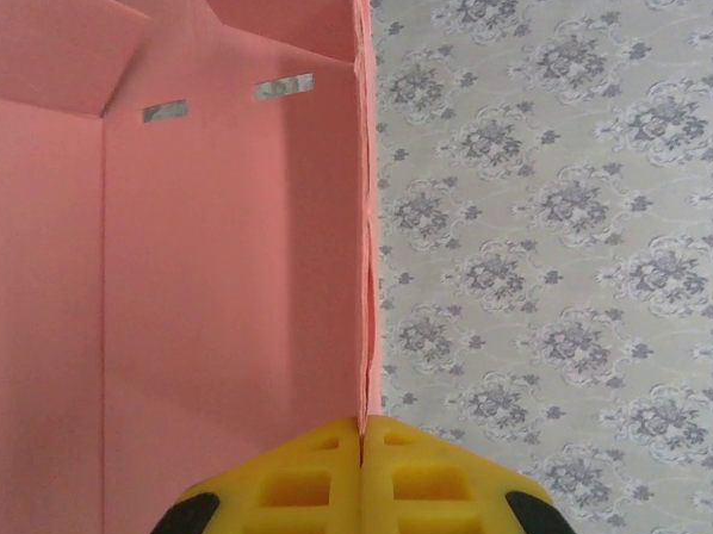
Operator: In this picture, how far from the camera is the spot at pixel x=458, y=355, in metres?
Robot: 0.426 m
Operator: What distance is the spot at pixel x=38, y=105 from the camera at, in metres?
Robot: 0.137 m
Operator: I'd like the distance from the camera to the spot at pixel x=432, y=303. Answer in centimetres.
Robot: 43.3 cm
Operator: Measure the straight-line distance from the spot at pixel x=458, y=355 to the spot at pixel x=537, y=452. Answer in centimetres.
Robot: 10.5 cm
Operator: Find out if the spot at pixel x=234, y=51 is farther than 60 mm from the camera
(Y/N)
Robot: Y
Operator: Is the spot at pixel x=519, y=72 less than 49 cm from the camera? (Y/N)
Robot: Y
